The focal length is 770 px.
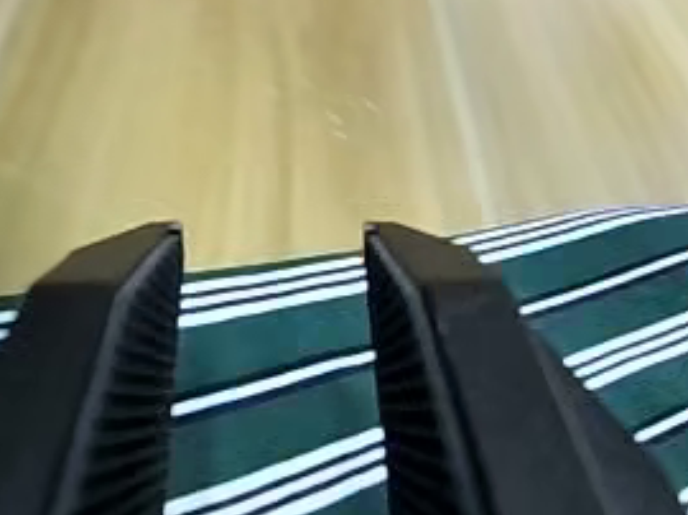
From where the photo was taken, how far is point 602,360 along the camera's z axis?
199 mm

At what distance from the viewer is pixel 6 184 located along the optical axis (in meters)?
0.156

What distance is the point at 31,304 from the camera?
74 millimetres

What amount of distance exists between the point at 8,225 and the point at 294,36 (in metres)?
0.117

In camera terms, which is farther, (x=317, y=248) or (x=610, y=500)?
(x=317, y=248)

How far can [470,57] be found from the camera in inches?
11.00

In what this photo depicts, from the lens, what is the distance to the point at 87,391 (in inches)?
2.57

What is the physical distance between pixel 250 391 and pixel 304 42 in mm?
129

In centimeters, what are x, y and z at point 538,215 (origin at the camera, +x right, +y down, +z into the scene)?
(5.8, -1.3, 23.9)

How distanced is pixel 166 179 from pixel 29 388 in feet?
0.387

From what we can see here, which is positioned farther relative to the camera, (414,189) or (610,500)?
(414,189)

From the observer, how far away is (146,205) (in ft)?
0.559

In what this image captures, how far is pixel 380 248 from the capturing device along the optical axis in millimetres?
92

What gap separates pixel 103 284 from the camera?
78 mm

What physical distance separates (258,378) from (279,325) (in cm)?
1.4

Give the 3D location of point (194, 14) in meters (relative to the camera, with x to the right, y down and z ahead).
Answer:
(-0.044, -0.071, 0.218)

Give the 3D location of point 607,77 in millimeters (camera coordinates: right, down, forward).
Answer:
(108, -75, 323)

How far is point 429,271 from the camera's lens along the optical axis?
8.2 centimetres

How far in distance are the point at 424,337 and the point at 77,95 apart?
136mm

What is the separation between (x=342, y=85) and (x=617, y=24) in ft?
0.627

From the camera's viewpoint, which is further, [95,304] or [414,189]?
[414,189]
